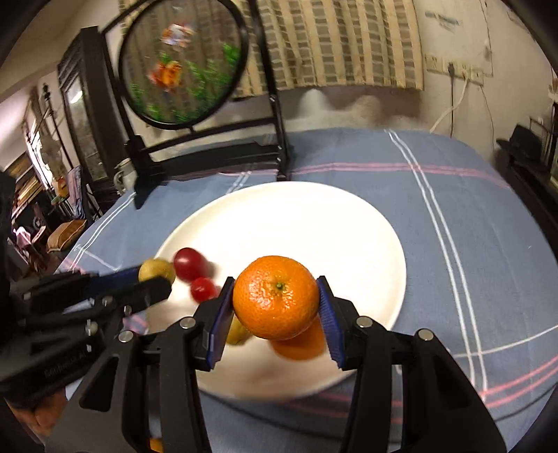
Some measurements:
Compute the depth of the large orange fruit at pixel x=276, y=296 in camera coordinates. [cm] -> 9.2
How much jaw opening does the large orange fruit at pixel x=276, y=296 require, in cm? -> 4.2
From where this photo was taken, how far away is the white plate, in cm? -> 24.6
